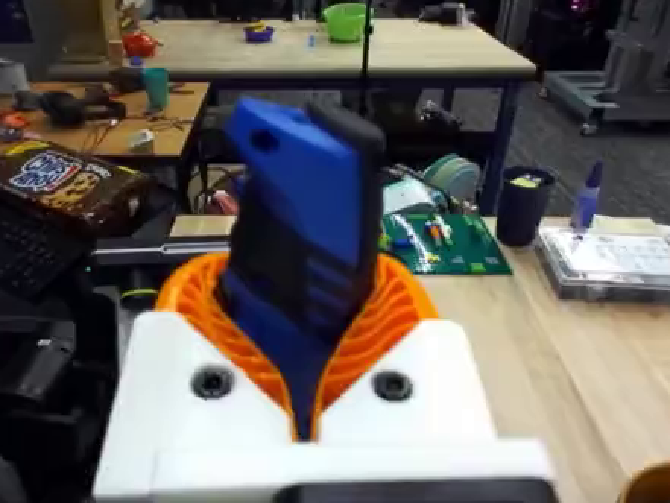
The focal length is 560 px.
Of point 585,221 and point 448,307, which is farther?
point 585,221

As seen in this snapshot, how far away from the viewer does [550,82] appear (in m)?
4.15

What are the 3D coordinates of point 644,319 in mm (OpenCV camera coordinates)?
(380, 84, 724)

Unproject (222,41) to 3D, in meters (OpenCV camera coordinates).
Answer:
(-0.488, -0.909, 2.351)

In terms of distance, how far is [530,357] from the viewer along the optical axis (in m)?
0.66

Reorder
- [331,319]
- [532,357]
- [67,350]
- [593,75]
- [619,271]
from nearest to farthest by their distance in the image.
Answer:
1. [331,319]
2. [67,350]
3. [532,357]
4. [619,271]
5. [593,75]

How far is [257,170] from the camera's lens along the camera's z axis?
155 mm

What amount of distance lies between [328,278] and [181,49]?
2.32 metres

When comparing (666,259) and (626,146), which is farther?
(626,146)

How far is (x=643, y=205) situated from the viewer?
279.4cm

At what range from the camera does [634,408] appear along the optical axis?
603 millimetres

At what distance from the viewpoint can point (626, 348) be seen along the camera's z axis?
0.68 meters

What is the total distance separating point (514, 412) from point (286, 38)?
2185 millimetres

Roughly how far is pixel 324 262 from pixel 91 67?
2.11 meters

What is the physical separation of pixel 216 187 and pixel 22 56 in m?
1.17

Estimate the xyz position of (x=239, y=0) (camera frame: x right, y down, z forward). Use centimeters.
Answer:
(-47.0, -123.0, 266.0)

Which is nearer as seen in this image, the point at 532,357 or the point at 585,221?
the point at 532,357

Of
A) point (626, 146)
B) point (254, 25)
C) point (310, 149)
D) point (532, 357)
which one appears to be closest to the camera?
point (310, 149)

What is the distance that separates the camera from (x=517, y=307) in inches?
28.86

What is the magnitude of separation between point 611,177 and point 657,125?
1.01m

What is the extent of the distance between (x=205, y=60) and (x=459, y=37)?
1.19 metres

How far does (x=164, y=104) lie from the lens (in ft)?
5.41

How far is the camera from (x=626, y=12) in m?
3.66
